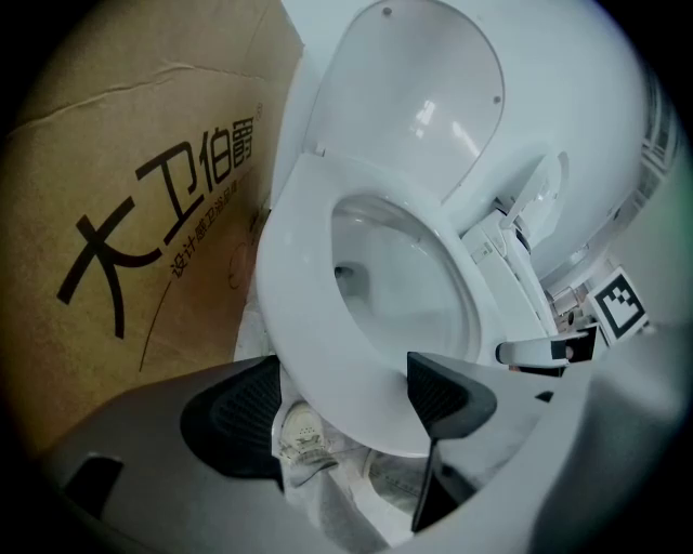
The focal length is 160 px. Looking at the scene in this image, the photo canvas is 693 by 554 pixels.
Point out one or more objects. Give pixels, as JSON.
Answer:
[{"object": "seat", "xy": [303, 271]}]

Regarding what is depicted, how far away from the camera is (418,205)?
0.303 meters

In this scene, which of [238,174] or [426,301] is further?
[426,301]

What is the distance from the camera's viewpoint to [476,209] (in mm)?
660

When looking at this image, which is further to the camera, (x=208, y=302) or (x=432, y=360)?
(x=208, y=302)

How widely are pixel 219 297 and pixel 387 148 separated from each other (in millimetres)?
431

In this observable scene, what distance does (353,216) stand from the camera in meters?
0.352

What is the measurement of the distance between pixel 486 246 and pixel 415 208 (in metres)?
0.573

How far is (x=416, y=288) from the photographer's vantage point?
1.107ft

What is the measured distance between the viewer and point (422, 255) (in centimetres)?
35.5

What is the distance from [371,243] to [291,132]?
0.432 meters

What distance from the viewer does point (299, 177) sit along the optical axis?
19.4cm

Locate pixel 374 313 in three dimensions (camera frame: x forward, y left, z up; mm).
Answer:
(360, -66, -84)

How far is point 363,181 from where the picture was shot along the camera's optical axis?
0.256 metres

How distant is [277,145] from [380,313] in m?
0.585

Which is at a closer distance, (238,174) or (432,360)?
(432,360)

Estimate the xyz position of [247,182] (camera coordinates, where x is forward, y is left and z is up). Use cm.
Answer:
(28.0, 20.0, 19.3)

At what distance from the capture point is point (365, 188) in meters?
0.252
